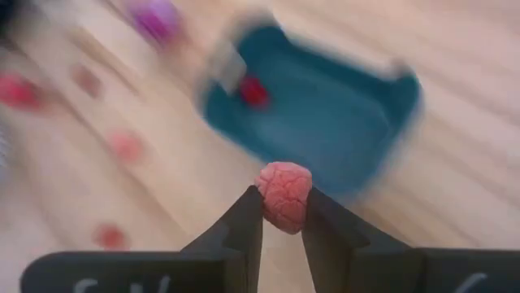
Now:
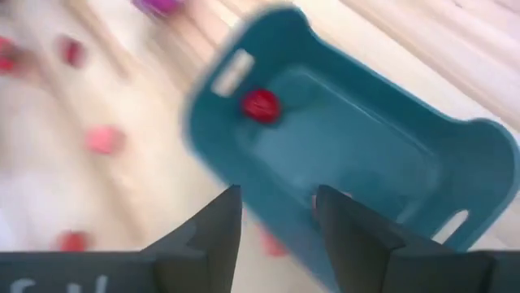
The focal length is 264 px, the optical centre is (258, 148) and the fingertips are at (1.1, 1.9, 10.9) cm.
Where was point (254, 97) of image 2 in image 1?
[250, 91]
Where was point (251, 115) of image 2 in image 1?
[250, 104]
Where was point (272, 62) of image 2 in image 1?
[260, 65]
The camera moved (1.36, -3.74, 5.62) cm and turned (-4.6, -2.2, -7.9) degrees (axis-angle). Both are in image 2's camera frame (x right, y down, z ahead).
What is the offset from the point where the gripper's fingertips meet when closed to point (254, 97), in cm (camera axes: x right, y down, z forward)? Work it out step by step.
In image 1: (250, 91)
Lens distortion: small
Corrected for the turn = (250, 91) rotated by (4.6, 2.2, 7.9) degrees = (270, 69)
Parallax in y = 69 - 97 = -28 px
Pixels from centre = 69 - 148 = -79 px
Depth = (focal length * move down - pixels from centre * move ahead) / parallax = (264 * (-3.74) - (-79) * 5.62) / (-28) = (-987.36 - (-443.98)) / (-28) = -543.38 / (-28) = 19.4 cm
Right of the camera = (x - centre x) * depth / focal length = (254 - 258) * 19.4 / 264 = -0.3 cm
Down from the camera = (y - centre y) * depth / focal length = (97 - 148) * 19.4 / 264 = -3.7 cm
From the fingertips = (right, down, depth) - fingertips = (-0.3, -3.7, 19.4) - (1.1, 1.9, 10.9) = (-1.4, -5.6, 8.5) cm
Between the fingers? no
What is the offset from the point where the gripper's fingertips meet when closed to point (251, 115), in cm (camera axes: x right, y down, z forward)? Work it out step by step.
In image 1: (250, 104)
Lens distortion: small
Corrected for the turn = (250, 104) rotated by (4.6, 2.2, 7.9) degrees = (268, 82)
Parallax in y = 82 - 115 = -33 px
Pixels from centre = 82 - 148 = -66 px
Depth = (focal length * move down - pixels from centre * move ahead) / parallax = (264 * (-3.74) - (-66) * 5.62) / (-33) = (-987.36 - (-370.92)) / (-33) = -616.44 / (-33) = 18.7 cm
Right of the camera = (x - centre x) * depth / focal length = (251 - 258) * 18.7 / 264 = -0.5 cm
Down from the camera = (y - centre y) * depth / focal length = (115 - 148) * 18.7 / 264 = -2.3 cm
From the fingertips = (right, down, depth) - fingertips = (-0.5, -2.3, 18.7) - (1.1, 1.9, 10.9) = (-1.6, -4.2, 7.8) cm
Between the fingers? no
